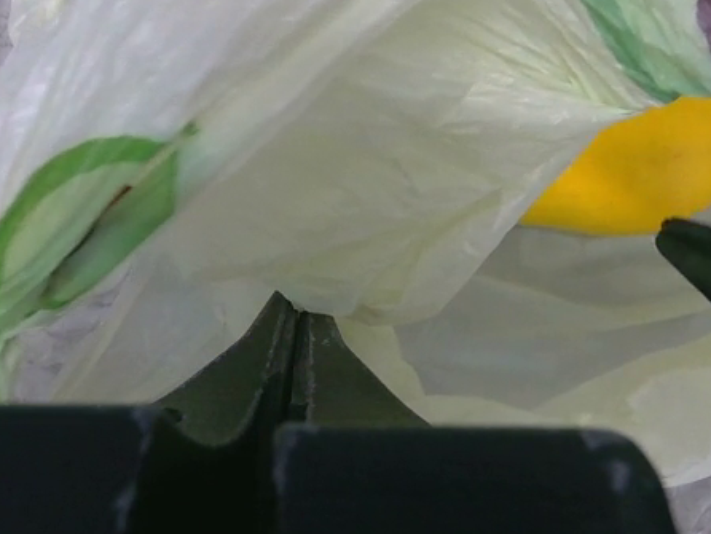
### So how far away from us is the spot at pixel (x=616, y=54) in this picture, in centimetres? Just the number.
9.4

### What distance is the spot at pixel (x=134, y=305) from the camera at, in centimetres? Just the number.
19.5

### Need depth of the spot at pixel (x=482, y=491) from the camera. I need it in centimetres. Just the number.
3.2

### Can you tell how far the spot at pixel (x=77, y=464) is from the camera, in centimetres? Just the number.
3.2

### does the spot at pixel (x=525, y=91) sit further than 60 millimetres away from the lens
yes

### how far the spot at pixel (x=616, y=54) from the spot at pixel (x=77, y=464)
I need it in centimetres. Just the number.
9.3

